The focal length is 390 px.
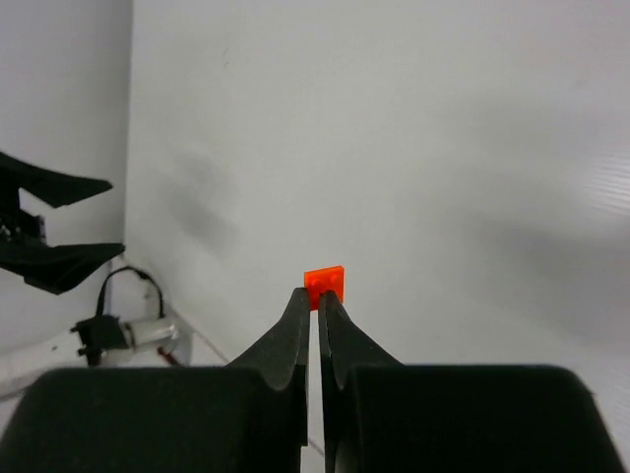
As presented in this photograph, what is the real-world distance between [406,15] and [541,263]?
262 mm

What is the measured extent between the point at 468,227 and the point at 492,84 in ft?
0.402

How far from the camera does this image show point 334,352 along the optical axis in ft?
0.281

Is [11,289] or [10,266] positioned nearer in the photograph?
[10,266]

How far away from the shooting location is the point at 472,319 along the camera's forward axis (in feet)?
1.165

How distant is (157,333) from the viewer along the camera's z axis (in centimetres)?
74.4

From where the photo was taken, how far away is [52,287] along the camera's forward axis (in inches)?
16.12

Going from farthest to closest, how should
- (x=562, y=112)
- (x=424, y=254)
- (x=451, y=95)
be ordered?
1. (x=424, y=254)
2. (x=451, y=95)
3. (x=562, y=112)

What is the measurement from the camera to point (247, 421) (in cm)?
3.4

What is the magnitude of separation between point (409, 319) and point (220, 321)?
37.2 centimetres

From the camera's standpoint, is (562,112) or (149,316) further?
(149,316)

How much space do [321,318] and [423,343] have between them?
0.312 m

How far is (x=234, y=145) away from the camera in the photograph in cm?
58.0

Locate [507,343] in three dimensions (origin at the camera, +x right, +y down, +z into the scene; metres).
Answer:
(0.162, 0.089, 0.335)

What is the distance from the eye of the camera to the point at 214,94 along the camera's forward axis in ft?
1.984

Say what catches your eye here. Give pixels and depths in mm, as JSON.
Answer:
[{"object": "tiny orange-red lego", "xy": [326, 282], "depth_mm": 149}]

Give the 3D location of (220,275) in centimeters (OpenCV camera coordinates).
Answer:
(-16.9, 5.6, 64.2)

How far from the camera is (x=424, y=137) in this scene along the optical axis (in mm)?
370
